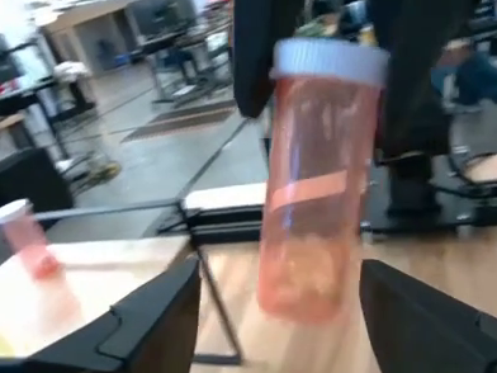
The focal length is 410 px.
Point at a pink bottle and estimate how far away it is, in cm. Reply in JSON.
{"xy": [13, 217], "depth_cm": 31.9}
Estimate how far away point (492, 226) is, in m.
0.462
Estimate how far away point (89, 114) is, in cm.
531.2
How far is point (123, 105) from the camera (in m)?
5.656
